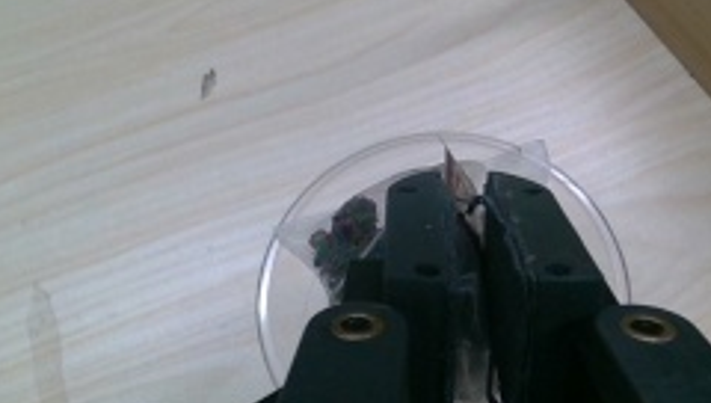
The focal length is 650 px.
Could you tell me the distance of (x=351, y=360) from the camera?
0.221ft

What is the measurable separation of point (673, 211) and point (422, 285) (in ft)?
0.578

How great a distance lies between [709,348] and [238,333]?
0.580ft

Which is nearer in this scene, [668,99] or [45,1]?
[668,99]

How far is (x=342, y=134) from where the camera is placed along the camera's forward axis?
258 mm

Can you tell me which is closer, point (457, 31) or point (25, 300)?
point (25, 300)

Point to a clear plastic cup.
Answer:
(303,247)

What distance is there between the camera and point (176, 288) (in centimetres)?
23.4

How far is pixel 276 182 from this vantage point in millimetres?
251

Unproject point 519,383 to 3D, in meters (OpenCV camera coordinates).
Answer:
(0.021, 0.023, 0.081)

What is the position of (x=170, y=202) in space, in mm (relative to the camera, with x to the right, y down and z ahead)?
(-70, 0, 254)

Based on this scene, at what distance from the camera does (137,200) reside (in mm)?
256

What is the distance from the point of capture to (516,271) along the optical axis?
83mm

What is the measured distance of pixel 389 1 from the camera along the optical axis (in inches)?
11.47

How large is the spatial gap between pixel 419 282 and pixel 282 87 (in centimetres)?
20.6

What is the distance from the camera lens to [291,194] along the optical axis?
248 millimetres

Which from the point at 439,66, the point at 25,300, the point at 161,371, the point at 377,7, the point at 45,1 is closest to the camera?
the point at 161,371

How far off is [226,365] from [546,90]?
6.30 inches
